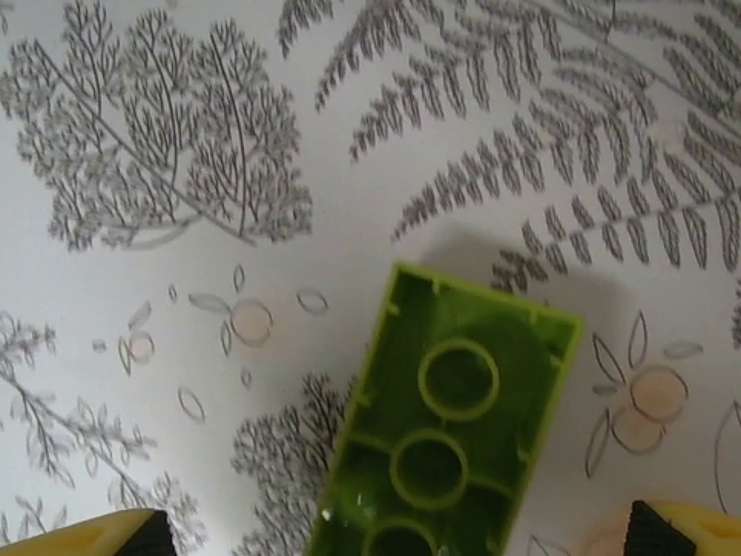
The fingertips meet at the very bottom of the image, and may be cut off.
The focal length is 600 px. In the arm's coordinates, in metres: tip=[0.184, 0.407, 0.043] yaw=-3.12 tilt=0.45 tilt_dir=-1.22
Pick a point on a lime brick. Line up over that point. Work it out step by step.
Lime brick: at (434, 483)
Where the gripper would land: (406, 517)
Gap right in the image ≈ 0.005 m
Gap up in the image ≈ 0.005 m
Image right, in the arm's axes = (cos(yaw), sin(yaw)) = (cos(-3.12), sin(-3.12)) = (-1.000, -0.022)
Image up, in the arm's axes = (-sin(yaw), cos(yaw)) = (0.022, -1.000)
Move = gap right × image right + gap up × image up = 0.005 × (-1.000, -0.022) + 0.005 × (0.022, -1.000) = (-0.005, -0.005) m
Goal = tip + move = (0.184, 0.407) + (-0.005, -0.005) = (0.179, 0.402) m
Length of the move = √((-0.005)² + (-0.005)²) = 0.007 m
Lined up already (within 0.02 m)? 0.007 < 0.02, so yes
